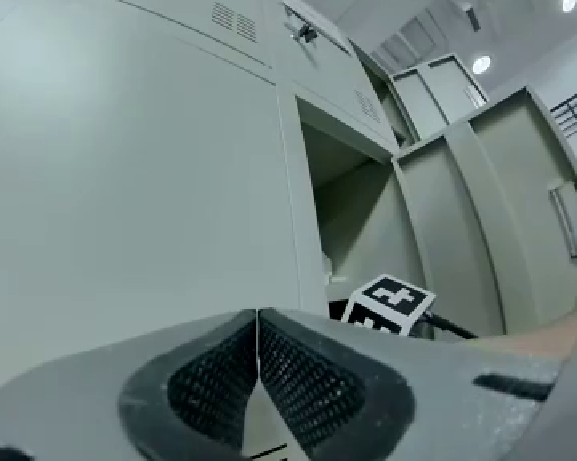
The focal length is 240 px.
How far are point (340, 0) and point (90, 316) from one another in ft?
6.78

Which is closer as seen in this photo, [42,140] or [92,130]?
[42,140]

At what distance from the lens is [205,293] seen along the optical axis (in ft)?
0.43

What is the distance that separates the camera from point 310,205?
0.706ft

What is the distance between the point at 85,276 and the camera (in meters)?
0.09

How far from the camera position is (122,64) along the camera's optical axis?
4.96 inches

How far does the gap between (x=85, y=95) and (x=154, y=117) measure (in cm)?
4.9

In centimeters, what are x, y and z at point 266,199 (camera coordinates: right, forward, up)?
(-1.6, 18.3, 2.4)

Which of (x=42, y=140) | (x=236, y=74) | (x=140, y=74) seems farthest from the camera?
(x=236, y=74)

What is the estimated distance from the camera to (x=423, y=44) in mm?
3823

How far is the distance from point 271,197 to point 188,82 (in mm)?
119

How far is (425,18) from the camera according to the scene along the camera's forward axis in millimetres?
3309

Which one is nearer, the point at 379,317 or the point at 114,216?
the point at 114,216

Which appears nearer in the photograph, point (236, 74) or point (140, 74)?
point (140, 74)

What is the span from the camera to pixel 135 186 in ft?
0.39

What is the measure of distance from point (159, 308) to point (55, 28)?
218 millimetres

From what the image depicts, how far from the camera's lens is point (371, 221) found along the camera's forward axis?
0.47 meters

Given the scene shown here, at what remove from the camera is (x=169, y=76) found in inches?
5.99

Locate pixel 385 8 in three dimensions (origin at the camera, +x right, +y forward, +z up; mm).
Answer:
(696, 1160, 1403)

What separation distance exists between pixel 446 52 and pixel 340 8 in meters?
4.66

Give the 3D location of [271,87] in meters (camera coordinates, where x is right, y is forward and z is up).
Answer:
(-0.015, 0.237, 0.158)

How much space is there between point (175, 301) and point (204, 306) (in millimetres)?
17

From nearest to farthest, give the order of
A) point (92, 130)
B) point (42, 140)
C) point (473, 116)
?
point (42, 140), point (92, 130), point (473, 116)
